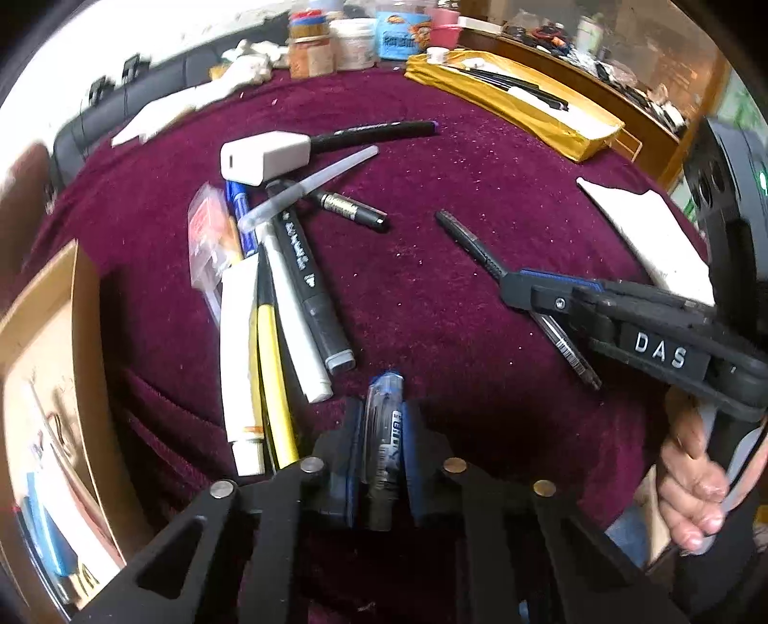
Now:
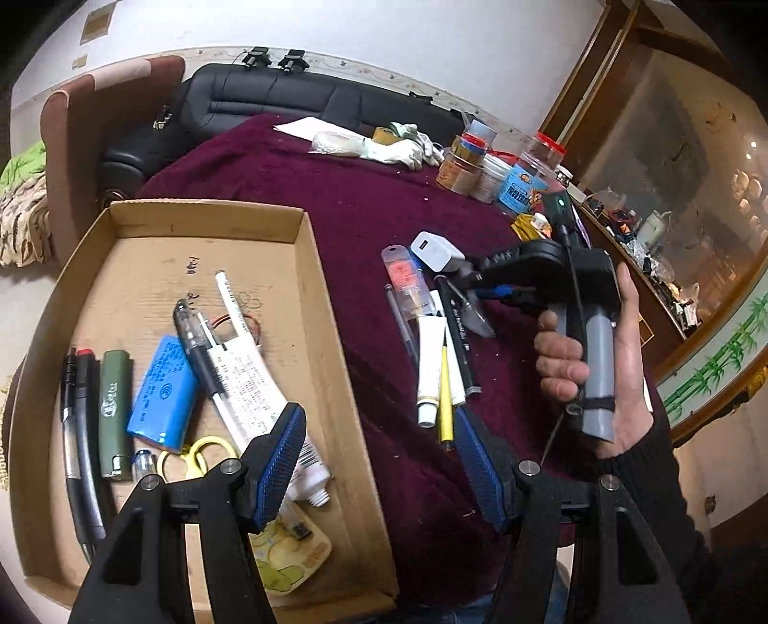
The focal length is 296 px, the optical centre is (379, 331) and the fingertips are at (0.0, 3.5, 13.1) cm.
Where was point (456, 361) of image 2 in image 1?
[299, 317]
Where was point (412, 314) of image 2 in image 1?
[216, 276]
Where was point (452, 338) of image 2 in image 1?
[289, 275]
